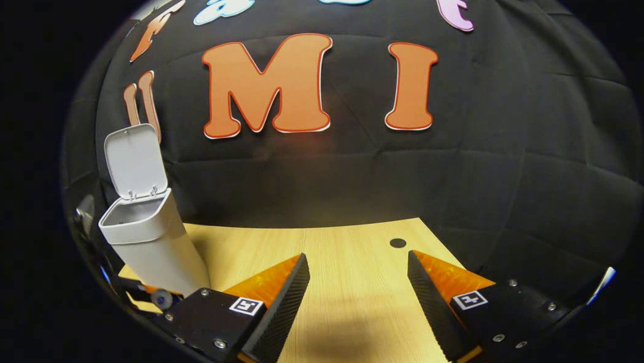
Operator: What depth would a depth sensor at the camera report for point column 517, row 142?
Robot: 19.5 inches, roughly.
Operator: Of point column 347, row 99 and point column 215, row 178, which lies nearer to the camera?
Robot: point column 347, row 99
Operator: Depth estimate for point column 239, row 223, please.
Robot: That's 26.7 inches.
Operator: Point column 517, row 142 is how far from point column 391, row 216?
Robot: Just about 26.1 inches.
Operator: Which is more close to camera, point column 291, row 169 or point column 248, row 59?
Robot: It's point column 248, row 59.
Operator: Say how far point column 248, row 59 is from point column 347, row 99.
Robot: roughly 11.9 inches
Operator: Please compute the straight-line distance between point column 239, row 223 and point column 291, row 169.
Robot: Roughly 12.9 inches.
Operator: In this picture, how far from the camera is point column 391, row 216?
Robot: About 27.4 inches from the camera.
